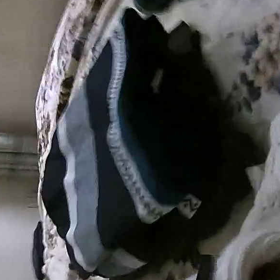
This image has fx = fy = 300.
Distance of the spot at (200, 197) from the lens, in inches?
9.5 inches.

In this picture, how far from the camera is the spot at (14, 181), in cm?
190.2 centimetres.

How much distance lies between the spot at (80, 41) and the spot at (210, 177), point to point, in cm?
64.8 centimetres.

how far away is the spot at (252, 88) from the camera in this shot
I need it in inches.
10.3 inches.

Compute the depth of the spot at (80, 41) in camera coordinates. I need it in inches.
30.2 inches.

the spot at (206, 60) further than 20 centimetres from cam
Yes.

